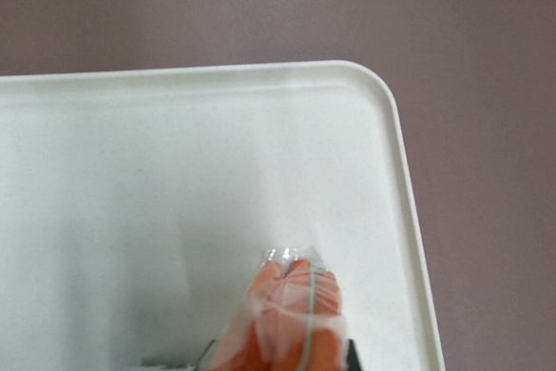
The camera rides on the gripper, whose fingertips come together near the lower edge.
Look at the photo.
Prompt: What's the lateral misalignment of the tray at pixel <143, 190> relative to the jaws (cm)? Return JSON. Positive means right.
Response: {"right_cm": -8.5}

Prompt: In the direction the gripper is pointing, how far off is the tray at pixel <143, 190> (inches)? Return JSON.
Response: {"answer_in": 2.4}

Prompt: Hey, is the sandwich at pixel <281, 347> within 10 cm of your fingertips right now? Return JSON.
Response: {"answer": true}

